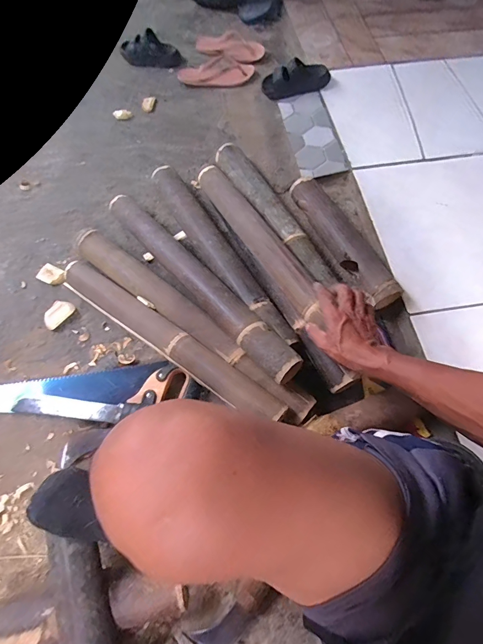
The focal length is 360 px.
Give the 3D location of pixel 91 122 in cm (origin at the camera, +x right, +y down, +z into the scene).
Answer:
(-43.0, -57.2, 103.4)

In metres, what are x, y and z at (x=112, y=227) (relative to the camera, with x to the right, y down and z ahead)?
(-0.319, -0.234, 0.895)

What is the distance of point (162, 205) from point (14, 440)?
0.60m

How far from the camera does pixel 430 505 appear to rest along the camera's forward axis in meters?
0.32

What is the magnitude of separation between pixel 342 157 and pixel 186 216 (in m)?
0.43

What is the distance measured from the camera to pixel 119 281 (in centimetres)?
76.3

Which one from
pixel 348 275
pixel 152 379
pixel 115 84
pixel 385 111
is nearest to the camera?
pixel 152 379

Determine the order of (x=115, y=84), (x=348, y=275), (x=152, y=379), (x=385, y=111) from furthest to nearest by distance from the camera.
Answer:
(x=115, y=84) > (x=385, y=111) > (x=348, y=275) > (x=152, y=379)

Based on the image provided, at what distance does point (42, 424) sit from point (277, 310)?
1.639 ft

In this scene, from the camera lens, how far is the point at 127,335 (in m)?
0.76

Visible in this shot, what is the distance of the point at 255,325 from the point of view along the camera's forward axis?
2.120 ft

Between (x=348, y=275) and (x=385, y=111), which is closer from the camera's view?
(x=348, y=275)

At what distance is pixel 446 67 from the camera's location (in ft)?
3.58

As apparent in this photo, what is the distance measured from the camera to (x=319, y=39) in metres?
1.14

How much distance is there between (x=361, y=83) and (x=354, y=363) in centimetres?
90.4

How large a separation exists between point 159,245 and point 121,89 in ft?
2.26

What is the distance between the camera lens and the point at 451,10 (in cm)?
123.1

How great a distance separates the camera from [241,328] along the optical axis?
659 millimetres

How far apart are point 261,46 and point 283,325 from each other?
988 millimetres

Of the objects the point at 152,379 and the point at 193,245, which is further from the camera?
the point at 193,245

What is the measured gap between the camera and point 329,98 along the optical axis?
100.7 cm

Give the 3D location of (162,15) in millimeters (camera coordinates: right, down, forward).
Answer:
(-255, -995, 1174)

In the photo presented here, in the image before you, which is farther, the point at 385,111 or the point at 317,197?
the point at 385,111
